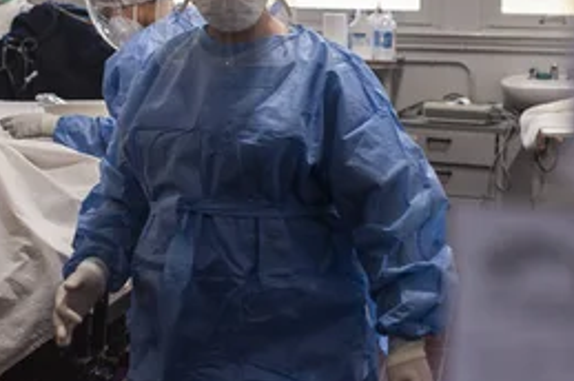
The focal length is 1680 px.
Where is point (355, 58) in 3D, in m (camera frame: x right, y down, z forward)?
(0.11, -0.21, 2.64)

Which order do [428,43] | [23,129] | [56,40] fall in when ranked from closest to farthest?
[23,129] → [56,40] → [428,43]

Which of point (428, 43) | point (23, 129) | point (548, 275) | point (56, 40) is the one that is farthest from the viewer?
point (428, 43)

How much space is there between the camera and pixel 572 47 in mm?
651

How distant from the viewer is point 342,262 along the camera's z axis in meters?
2.60

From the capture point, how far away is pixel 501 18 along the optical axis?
299 inches

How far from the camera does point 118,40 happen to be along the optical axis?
417 centimetres

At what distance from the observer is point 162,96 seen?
8.49ft

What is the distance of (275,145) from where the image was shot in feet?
8.16

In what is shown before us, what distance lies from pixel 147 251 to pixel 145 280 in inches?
1.7

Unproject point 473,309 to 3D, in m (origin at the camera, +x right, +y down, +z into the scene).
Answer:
(0.07, 0.05, 0.66)

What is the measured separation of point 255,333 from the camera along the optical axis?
2.52 meters

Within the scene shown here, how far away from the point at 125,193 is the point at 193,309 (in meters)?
0.26

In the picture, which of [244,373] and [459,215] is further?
[244,373]

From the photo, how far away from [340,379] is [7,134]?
5.88 ft

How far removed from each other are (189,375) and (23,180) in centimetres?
90

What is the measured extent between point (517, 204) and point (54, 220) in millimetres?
2644

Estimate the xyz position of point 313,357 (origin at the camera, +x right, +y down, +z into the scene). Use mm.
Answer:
(39, 250, 2536)

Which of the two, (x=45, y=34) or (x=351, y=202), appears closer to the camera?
(x=351, y=202)

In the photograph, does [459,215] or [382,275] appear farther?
[382,275]

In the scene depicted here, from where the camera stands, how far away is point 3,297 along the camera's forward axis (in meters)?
3.01

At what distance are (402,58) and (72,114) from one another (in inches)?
136

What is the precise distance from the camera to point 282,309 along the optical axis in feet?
8.23
